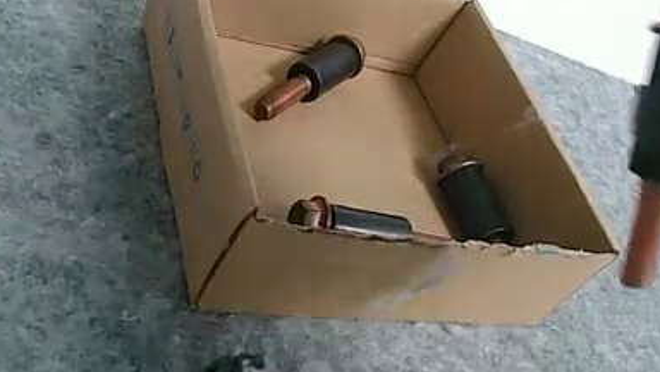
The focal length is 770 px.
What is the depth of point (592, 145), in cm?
43.0
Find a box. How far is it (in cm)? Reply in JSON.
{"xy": [186, 105], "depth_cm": 26.6}
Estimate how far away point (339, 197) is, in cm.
31.1
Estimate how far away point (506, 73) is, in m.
0.337
